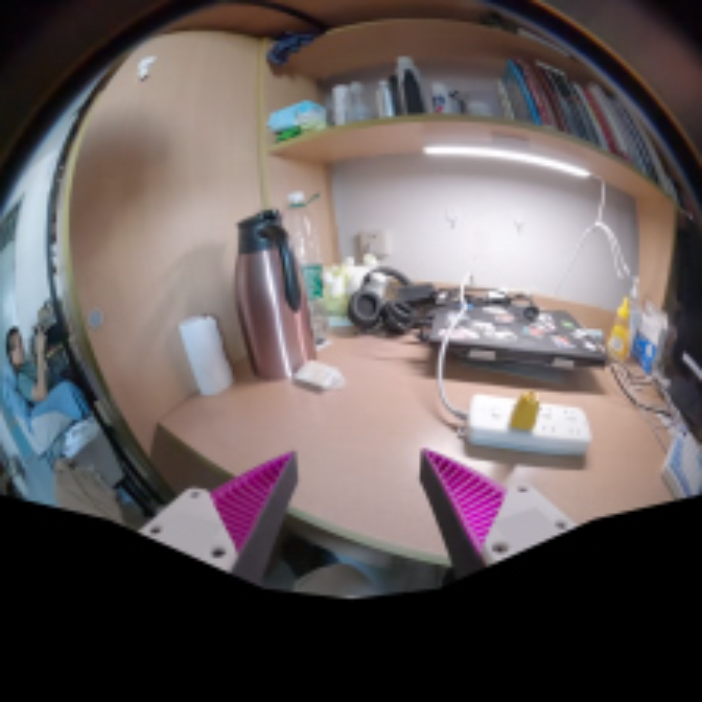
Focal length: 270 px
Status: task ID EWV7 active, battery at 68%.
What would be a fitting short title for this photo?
Gripper facing a cluttered desk
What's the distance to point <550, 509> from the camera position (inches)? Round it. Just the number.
3
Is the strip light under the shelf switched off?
No, the strip light is glowing.
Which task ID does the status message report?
EWV7
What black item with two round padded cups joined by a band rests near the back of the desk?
Headphones
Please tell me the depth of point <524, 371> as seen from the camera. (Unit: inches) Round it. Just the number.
16
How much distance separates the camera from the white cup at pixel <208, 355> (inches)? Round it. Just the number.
16
